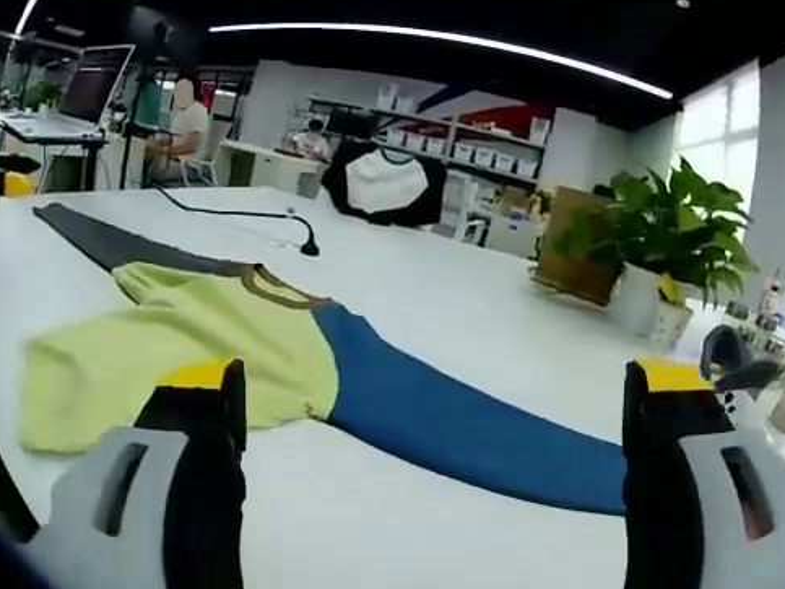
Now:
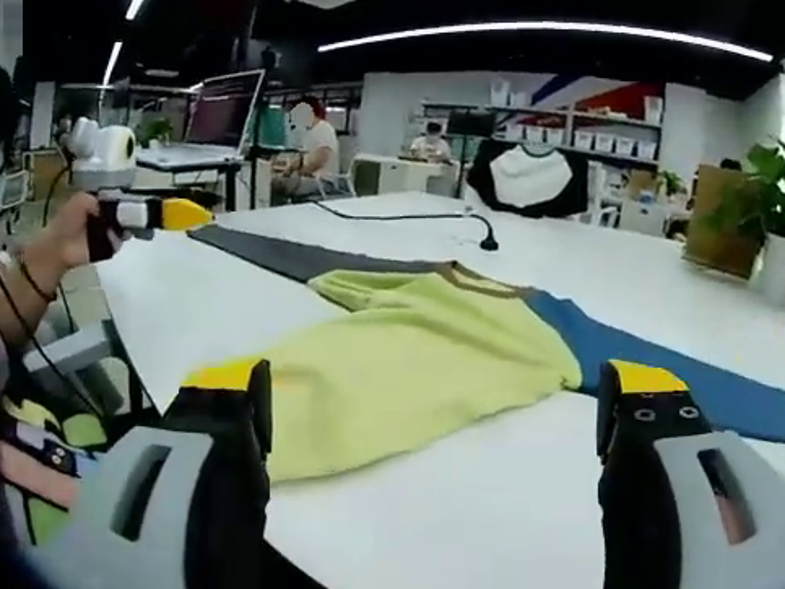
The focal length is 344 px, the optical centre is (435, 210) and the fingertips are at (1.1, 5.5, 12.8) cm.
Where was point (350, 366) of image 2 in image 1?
[101, 358]
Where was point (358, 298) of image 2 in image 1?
[142, 292]
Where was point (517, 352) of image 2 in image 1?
[272, 369]
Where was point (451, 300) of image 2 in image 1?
[220, 304]
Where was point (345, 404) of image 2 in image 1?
[87, 393]
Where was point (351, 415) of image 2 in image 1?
[90, 405]
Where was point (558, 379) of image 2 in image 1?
[303, 406]
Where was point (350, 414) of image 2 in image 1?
[89, 403]
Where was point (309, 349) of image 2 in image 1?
[74, 336]
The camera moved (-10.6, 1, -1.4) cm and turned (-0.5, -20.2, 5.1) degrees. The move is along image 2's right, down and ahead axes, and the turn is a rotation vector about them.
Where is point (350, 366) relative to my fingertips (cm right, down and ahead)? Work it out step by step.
Match in image 1: (101, 358)
Lens distortion: too large to triangulate
Depth ~ 22.5 cm
Right of the camera ~ -6.2 cm
Down from the camera ~ 11.3 cm
Offset = (right, down, depth) - fingertips = (-6.2, 11.3, 22.5) - (1.1, 5.5, 12.8) = (-7.3, 5.8, 9.7) cm
Between the fingers? no
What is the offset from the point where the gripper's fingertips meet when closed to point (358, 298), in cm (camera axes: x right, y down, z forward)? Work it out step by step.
Match in image 1: (142, 292)
Lens distortion: too large to triangulate
Depth ~ 34.8 cm
Right of the camera ~ -8.1 cm
Down from the camera ~ 9.3 cm
Offset = (right, down, depth) - fingertips = (-8.1, 9.3, 34.8) - (1.1, 5.5, 12.8) = (-9.2, 3.8, 22.0) cm
Between the fingers? no
